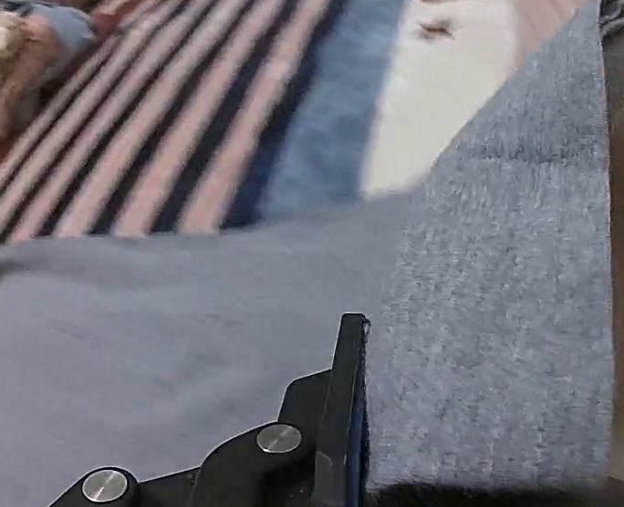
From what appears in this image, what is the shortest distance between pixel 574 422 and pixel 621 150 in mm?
143

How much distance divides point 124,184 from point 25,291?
12.9 centimetres

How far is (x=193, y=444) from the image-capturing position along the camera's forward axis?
248mm

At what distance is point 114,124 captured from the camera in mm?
534

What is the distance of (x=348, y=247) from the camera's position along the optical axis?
0.300 metres

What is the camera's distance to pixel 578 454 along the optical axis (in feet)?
0.222

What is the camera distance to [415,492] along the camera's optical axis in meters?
0.074

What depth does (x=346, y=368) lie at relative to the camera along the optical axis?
97mm

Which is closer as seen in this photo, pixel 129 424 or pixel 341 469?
pixel 341 469

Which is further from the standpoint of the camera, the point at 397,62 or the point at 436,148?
the point at 397,62

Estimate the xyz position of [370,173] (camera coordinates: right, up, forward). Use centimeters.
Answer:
(3.6, 5.0, 34.2)

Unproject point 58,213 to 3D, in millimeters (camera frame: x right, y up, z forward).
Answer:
(-226, 30, 458)

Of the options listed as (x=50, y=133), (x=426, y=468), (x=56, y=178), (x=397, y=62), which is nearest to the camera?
(x=426, y=468)

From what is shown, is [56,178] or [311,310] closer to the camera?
[311,310]

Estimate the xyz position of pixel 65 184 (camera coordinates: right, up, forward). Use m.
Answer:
(-0.235, 0.060, 0.490)

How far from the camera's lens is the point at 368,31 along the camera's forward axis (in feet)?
1.538

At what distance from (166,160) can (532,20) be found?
302 millimetres

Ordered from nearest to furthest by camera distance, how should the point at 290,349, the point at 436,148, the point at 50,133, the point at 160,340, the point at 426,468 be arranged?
the point at 426,468 → the point at 290,349 → the point at 160,340 → the point at 436,148 → the point at 50,133

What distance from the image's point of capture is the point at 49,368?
0.315 m

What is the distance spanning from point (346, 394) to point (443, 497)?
2.5cm

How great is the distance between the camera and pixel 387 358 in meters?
0.092

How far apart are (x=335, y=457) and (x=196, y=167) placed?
36.8cm

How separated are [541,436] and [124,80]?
63.8 centimetres
